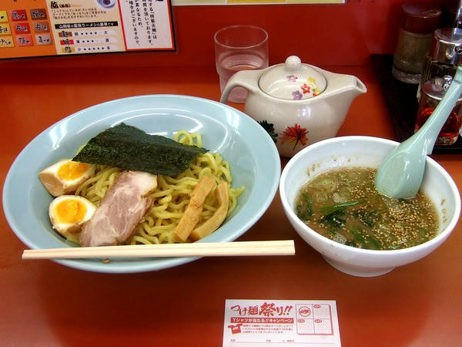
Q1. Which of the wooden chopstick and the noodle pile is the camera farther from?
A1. the noodle pile

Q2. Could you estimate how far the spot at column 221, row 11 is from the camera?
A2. around 82.8cm

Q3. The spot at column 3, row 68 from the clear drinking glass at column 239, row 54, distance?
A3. around 31.6cm

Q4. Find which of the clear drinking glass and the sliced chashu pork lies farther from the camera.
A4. the clear drinking glass

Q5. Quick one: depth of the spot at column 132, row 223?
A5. around 60.6cm

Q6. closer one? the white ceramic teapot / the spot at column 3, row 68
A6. the white ceramic teapot

